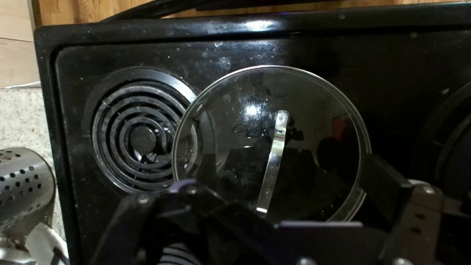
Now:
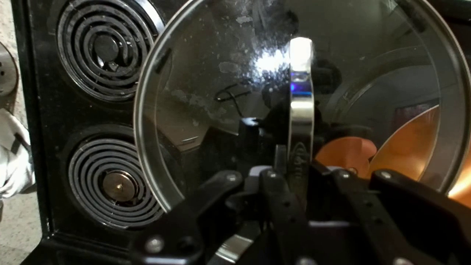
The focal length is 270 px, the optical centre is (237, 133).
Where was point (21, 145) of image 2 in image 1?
[60, 261]
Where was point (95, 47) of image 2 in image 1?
[131, 141]
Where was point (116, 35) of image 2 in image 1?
[152, 123]
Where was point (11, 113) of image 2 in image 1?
[50, 226]
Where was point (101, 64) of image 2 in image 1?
[139, 158]
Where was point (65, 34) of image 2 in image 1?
[100, 133]
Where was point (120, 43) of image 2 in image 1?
[156, 131]
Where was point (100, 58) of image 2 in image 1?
[137, 151]
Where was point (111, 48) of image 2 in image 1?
[148, 139]
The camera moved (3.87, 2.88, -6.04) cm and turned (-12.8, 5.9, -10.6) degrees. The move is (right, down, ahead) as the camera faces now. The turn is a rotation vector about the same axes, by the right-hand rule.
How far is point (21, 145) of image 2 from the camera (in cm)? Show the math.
Match in image 1: (60, 261)
Lens distortion: small
Corrected for the turn = (60, 261) rotated by (12.8, -5.9, 10.6) degrees = (15, 164)
Disparity in y = 164 - 145 = 19 px
Pixels from centre = 164 - 133 = 31 px
Depth = (focal length * move down - pixels from centre * move ahead) / disparity = (270 * 2.88 - 31 * (-6.04)) / 19 = (777.6 - (-187.24)) / 19 = 964.84 / 19 = 50.8 cm
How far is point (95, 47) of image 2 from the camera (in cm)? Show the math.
Match in image 1: (131, 141)
Lens distortion: small
Corrected for the turn = (131, 141) rotated by (12.8, -5.9, 10.6) degrees = (100, 55)
Disparity in y = 55 - 47 = 8 px, too small to triangulate
Depth by eye ≈ 38.9 cm
